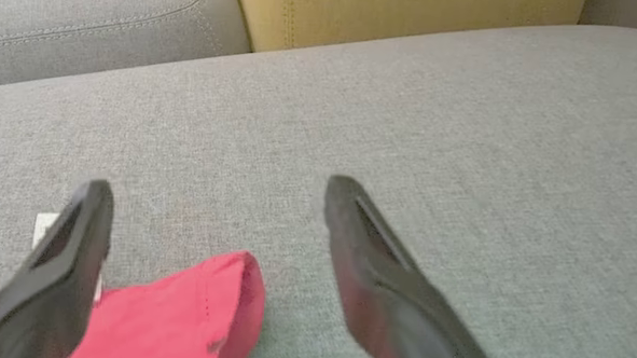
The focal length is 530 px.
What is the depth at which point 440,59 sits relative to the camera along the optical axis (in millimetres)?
352

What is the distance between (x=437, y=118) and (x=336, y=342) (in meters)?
0.146

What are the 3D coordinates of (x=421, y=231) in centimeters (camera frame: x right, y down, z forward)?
(4.0, 2.1, 22.8)

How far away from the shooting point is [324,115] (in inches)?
11.46

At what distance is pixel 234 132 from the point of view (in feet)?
0.908

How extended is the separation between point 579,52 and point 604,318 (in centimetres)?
21.7

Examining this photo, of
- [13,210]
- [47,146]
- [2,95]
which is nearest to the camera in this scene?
[13,210]

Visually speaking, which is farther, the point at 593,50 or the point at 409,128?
the point at 593,50

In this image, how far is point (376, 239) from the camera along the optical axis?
0.328 ft

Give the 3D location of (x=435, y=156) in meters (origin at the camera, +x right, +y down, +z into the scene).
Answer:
(0.054, -0.011, 0.265)

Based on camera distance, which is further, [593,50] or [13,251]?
[593,50]

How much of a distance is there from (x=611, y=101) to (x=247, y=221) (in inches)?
8.30

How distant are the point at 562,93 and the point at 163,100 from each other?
22.3 cm

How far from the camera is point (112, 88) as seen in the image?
0.322m

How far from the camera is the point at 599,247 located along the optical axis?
0.229 metres

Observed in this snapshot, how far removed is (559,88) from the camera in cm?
32.3

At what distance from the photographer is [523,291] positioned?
210 mm

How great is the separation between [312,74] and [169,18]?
9.37 inches

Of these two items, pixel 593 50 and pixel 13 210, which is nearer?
pixel 13 210

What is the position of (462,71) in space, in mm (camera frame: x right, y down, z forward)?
(84, -64, 337)

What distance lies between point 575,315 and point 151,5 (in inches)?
17.41

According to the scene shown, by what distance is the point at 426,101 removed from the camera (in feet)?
1.006

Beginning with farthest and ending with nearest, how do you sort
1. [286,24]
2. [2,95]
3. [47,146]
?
1. [286,24]
2. [2,95]
3. [47,146]
